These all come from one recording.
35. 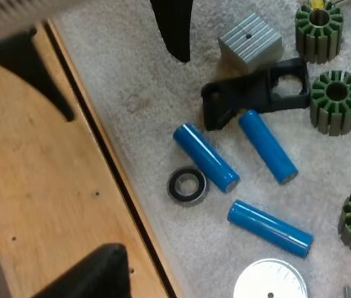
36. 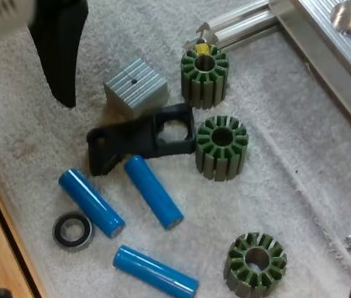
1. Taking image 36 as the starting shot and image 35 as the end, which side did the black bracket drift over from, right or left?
left
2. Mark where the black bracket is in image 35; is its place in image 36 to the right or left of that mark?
left
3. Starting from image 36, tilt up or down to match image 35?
down
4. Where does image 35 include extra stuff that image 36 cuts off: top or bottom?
bottom
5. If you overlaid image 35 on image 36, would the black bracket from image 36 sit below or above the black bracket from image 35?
below
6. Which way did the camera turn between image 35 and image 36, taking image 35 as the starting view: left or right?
right
